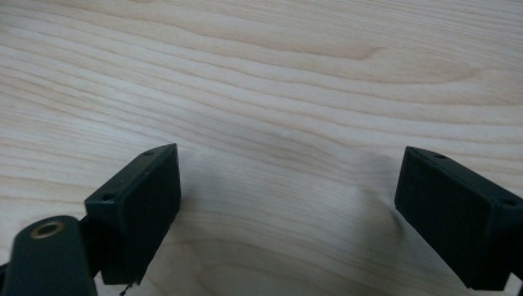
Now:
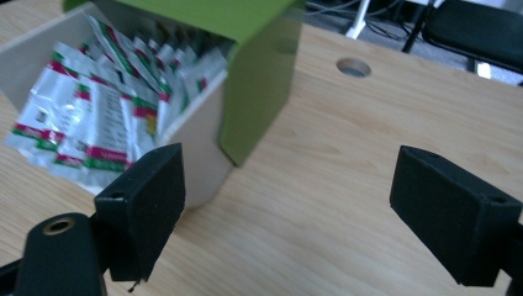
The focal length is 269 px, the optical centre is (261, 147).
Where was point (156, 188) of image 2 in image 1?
on the gripper
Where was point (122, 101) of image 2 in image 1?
out of view
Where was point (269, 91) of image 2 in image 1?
out of view
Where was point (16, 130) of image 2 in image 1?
out of view
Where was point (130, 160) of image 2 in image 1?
out of view
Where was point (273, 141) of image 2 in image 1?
out of view
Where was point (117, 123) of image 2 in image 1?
out of view
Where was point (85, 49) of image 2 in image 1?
out of view
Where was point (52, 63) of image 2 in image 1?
out of view
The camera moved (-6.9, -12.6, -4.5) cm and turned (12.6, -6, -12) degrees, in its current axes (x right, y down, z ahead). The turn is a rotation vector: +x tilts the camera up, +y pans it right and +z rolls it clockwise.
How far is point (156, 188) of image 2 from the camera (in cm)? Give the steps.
Same point in image 1: it moves with the camera, so can't triangulate
Depth by eye ~ 7.2 cm
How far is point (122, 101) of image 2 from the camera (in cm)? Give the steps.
Same point in image 1: out of view, so can't triangulate
Depth by eye ~ 17.4 cm
